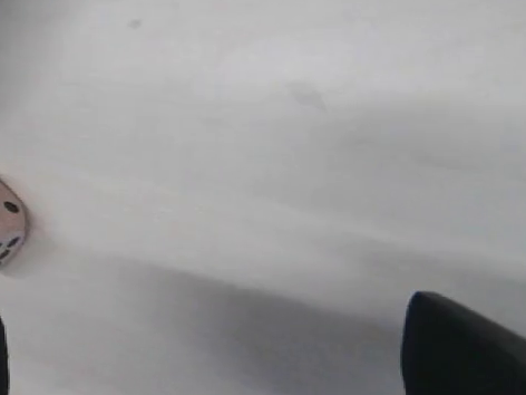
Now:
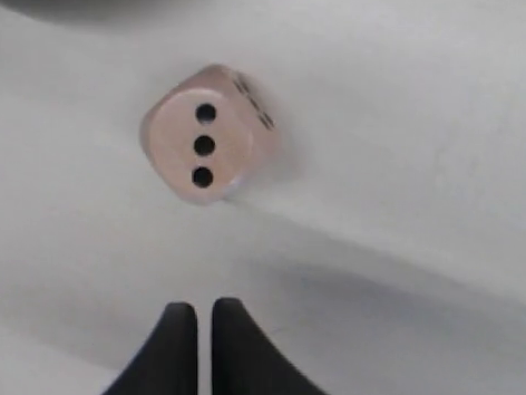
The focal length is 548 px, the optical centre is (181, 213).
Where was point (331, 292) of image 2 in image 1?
[99, 342]
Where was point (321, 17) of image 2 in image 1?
[40, 120]
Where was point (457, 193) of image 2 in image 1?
[166, 244]
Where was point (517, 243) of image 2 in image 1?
[220, 279]
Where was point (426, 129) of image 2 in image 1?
[131, 196]
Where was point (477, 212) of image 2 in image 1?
[184, 257]
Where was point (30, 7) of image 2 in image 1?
out of view
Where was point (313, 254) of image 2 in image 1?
[79, 311]
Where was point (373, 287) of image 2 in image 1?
[128, 333]
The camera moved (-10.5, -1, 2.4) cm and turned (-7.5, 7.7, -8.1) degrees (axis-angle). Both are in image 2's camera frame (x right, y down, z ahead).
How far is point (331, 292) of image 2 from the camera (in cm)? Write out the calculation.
In image 1: (99, 342)
Lens distortion: small
Without the rotation = (99, 342) rotated by (7.5, -7.7, 8.1) degrees = (12, 253)
Parallax in x = 12 − 331 = -319 px
Pixels from centre = 12 − 181 = -169 px
Depth = (focal length × move right − pixels from centre × move ahead) ÷ parallax = (548 × (-10.5) − (-169) × 2.4) ÷ (-319) = (-5754 − (-405.6)) ÷ (-319) = -5348.4 ÷ (-319) = 16.8 cm
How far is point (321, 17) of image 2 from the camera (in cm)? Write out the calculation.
In image 1: (40, 120)
Lens distortion: small
Without the rotation = (40, 120) rotated by (7.5, -7.7, 8.1) degrees = (-27, 12)
Parallax in x = -27 − 321 = -348 px
Pixels from centre = -27 − 181 = -208 px
Depth = (focal length × move right − pixels from centre × move ahead) ÷ parallax = (548 × (-10.5) − (-208) × 2.4) ÷ (-348) = (-5754 − (-499.2)) ÷ (-348) = -5254.8 ÷ (-348) = 15.1 cm
